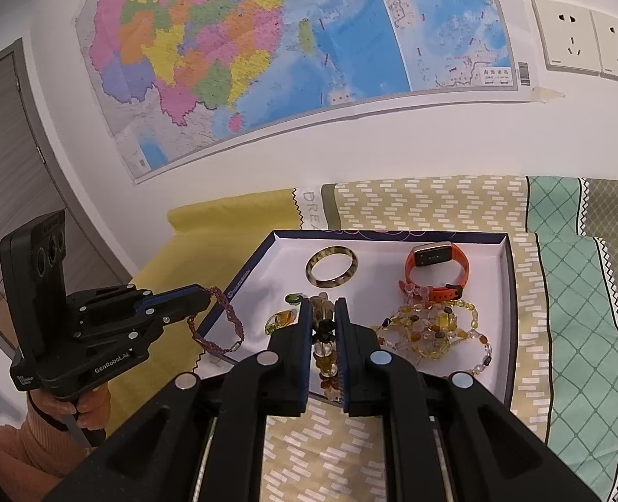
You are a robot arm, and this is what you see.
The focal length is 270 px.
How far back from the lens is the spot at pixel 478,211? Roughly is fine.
11 inches

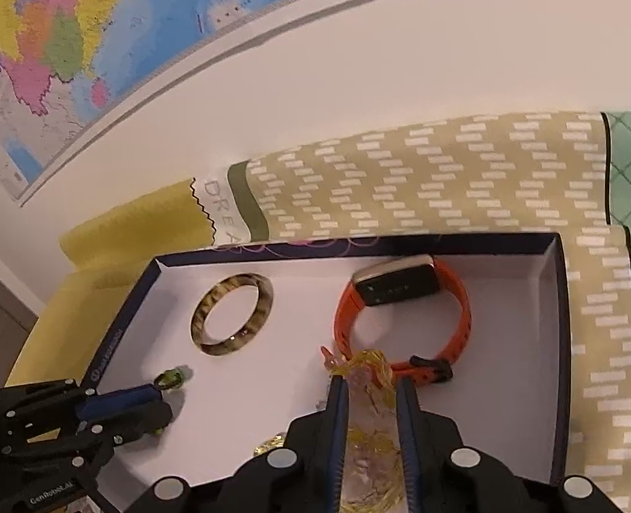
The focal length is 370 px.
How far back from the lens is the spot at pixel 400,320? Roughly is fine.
7 inches

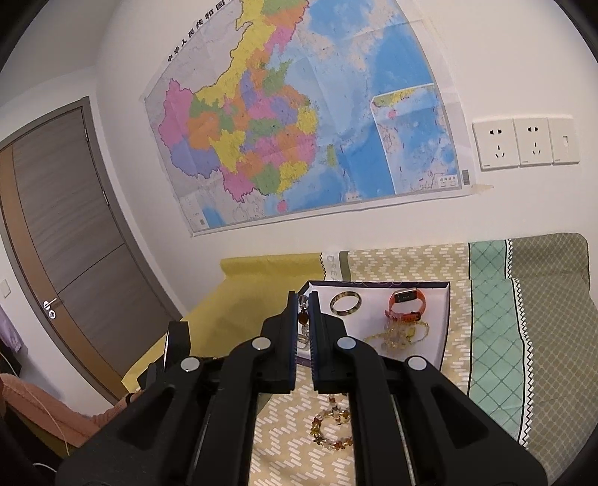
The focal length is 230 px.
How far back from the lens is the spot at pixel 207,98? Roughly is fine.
20 inches

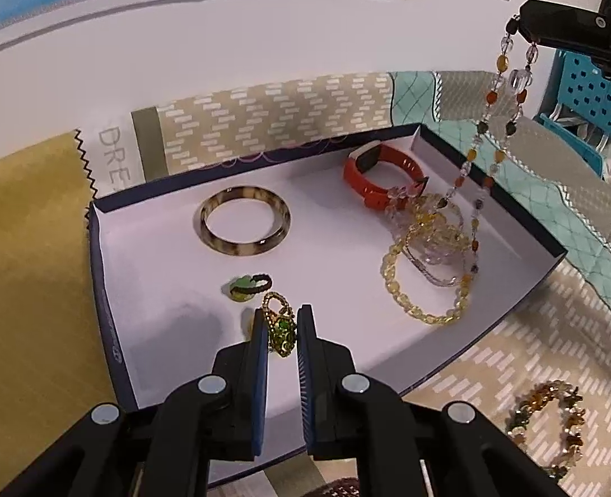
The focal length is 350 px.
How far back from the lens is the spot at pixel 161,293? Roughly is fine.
7 inches

